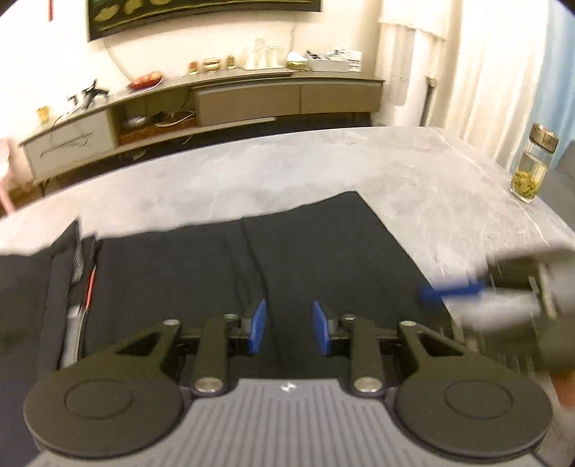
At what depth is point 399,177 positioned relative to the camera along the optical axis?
15.40 inches

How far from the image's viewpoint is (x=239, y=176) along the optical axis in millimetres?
379

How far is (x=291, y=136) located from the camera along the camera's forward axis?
19.36 inches

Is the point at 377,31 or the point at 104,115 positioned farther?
the point at 377,31

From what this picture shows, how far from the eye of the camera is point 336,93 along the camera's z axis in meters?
1.340

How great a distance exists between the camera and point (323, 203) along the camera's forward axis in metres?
0.334

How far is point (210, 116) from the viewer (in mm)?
1228

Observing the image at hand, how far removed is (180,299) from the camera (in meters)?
0.226

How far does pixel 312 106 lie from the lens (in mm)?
1362

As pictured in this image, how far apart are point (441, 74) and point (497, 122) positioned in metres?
0.503

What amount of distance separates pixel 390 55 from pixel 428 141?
1.342 m

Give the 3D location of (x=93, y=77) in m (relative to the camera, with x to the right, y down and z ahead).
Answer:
(-1.154, -0.999, 1.046)

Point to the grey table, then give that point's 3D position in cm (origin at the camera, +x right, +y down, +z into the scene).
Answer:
(287, 172), at (-0.1, -10.7, 38.8)

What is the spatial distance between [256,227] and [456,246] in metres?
0.240

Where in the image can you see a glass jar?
[531,168]

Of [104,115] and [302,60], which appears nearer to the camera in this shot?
[104,115]

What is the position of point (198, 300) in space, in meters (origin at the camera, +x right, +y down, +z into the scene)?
(-0.079, 0.048, 0.226)

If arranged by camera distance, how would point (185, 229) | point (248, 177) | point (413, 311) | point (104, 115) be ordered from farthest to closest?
point (104, 115)
point (248, 177)
point (185, 229)
point (413, 311)

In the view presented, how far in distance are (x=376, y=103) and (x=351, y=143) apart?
4.205 feet
